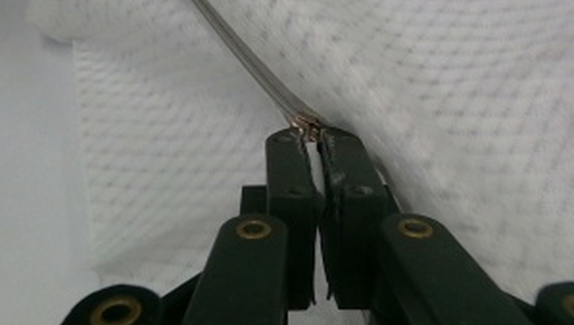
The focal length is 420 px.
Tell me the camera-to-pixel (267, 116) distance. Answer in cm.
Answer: 12.7 cm
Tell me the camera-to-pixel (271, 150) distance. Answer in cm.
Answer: 9.1 cm
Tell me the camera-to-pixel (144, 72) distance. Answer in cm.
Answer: 16.2 cm
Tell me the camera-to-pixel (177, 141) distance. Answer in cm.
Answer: 14.4 cm
